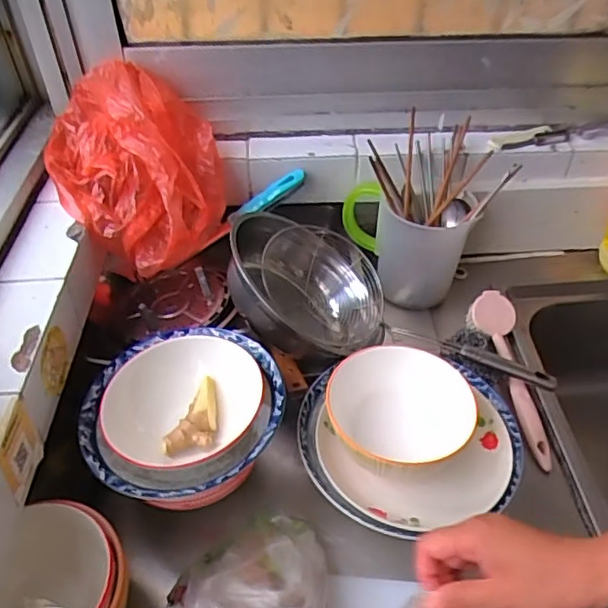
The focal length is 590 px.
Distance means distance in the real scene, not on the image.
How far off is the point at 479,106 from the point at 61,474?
73.0cm

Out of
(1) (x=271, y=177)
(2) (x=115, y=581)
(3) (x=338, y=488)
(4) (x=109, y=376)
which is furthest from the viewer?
(1) (x=271, y=177)

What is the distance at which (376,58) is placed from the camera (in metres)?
0.785

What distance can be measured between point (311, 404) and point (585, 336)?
21.58 inches

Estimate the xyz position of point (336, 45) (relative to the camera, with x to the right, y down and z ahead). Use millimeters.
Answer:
(43, -342, 776)

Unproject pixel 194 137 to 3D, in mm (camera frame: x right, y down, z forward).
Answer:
(-145, -220, 772)

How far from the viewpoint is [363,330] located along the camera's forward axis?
715mm

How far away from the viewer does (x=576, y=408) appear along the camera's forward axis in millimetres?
963

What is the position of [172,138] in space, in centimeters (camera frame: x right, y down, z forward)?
(-16.8, -21.0, 74.4)

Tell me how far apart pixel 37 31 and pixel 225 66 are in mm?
242

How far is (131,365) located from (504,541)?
0.394 metres

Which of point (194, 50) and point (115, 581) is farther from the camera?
point (194, 50)

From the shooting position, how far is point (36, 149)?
774 millimetres

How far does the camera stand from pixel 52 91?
80.9 cm

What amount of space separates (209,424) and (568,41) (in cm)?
70.0

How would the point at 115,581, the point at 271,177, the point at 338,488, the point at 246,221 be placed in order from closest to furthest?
the point at 115,581 → the point at 338,488 → the point at 246,221 → the point at 271,177

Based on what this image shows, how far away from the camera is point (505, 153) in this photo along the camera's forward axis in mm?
817

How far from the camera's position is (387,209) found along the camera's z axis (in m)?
0.754

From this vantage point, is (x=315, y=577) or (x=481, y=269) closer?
(x=315, y=577)

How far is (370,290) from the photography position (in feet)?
2.493

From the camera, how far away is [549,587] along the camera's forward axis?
380mm

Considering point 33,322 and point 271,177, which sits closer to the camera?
point 33,322

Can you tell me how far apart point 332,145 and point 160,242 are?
295mm
